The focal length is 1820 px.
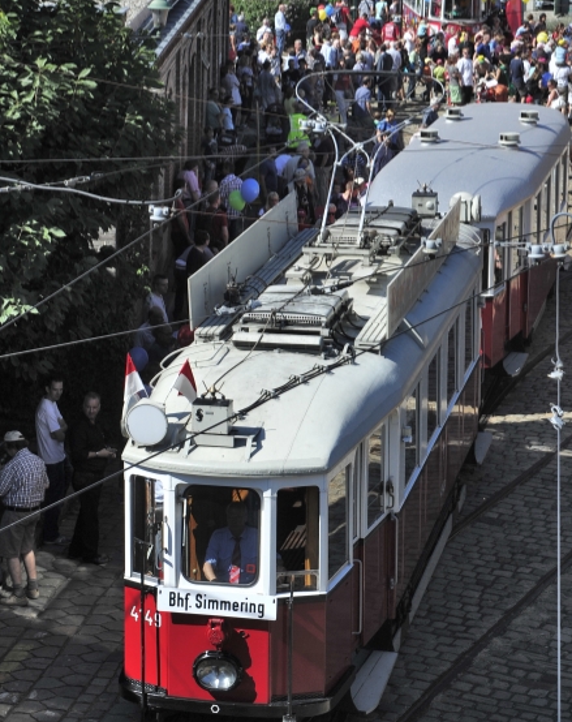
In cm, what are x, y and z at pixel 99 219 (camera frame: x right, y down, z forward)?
(-171, -130, 1675)

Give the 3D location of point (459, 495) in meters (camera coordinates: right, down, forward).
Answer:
(1.69, 1.32, 17.80)

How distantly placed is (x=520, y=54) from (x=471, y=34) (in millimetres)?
5256

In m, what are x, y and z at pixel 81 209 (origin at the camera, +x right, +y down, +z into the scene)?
(-1.85, -1.37, 16.44)

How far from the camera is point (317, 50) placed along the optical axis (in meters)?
37.3

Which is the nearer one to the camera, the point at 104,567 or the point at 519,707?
the point at 519,707

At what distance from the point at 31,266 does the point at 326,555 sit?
457 cm

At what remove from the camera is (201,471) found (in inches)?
477

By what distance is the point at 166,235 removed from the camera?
78.6 feet

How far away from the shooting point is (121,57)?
16.9m

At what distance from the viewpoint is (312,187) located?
27.1 metres

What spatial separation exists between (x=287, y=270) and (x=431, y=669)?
3.47m

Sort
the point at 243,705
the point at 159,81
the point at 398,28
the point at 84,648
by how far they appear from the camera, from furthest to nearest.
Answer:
the point at 398,28 > the point at 159,81 > the point at 84,648 > the point at 243,705

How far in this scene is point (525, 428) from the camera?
20.5 metres

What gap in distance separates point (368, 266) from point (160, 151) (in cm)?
300

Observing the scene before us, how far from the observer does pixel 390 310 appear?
1400cm

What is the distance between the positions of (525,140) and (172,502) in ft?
40.9

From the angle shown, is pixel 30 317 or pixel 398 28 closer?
pixel 30 317

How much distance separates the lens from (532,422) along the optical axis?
2066 cm

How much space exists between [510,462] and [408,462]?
207 inches

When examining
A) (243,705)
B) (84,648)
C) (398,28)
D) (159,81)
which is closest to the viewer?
(243,705)

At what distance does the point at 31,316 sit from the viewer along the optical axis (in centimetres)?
1623
